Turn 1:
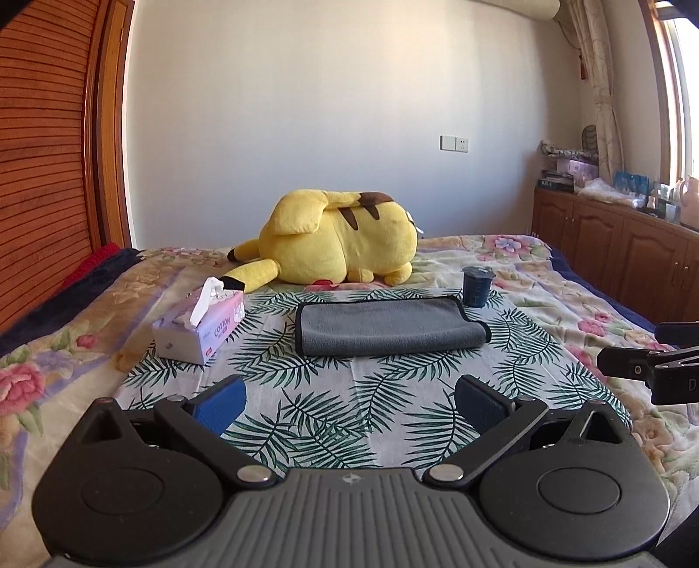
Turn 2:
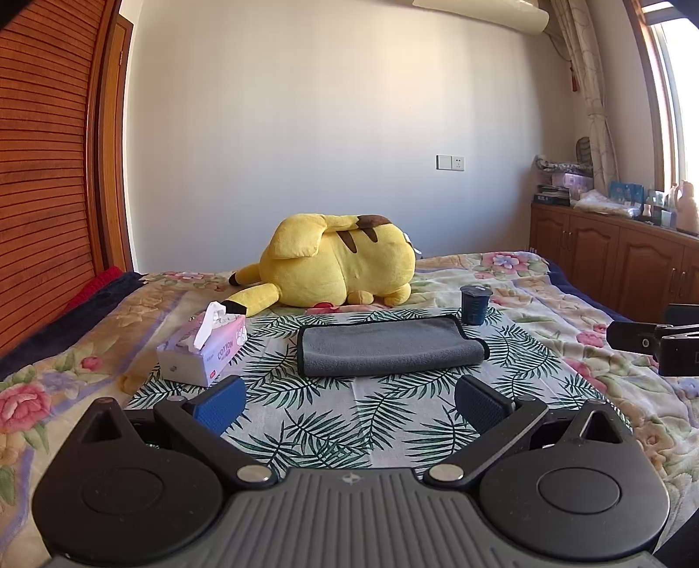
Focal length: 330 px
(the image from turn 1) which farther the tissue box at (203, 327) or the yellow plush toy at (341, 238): yellow plush toy
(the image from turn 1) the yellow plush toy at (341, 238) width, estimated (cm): 21.4
